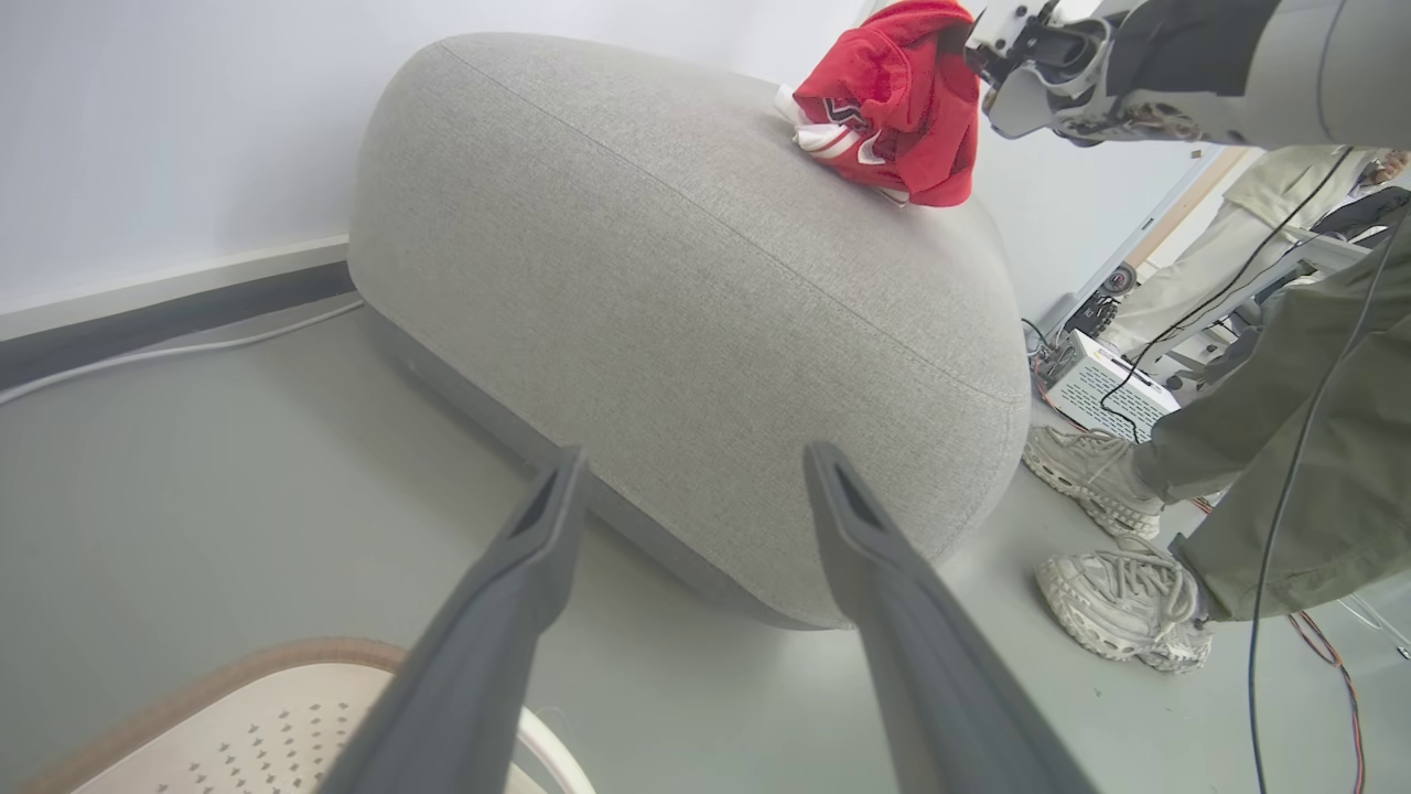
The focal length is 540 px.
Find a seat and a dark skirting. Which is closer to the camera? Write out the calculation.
Seat: at (684, 277), depth ~ 34.5 cm
Dark skirting: at (167, 321), depth ~ 47.2 cm
Depths: 34.5 < 47.2
Closer to the camera: seat
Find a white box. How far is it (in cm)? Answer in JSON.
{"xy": [1102, 382], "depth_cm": 126.7}
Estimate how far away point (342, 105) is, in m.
0.50
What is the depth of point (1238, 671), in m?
0.85
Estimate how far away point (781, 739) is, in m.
0.48
